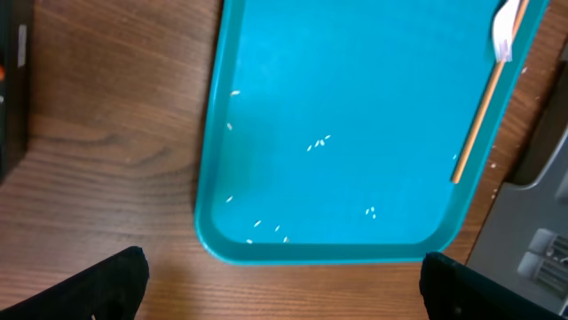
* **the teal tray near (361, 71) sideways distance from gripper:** 2.7 in to the right
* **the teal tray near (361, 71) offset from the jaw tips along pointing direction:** 7.5 in
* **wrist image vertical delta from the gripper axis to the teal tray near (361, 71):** 1.2 in up
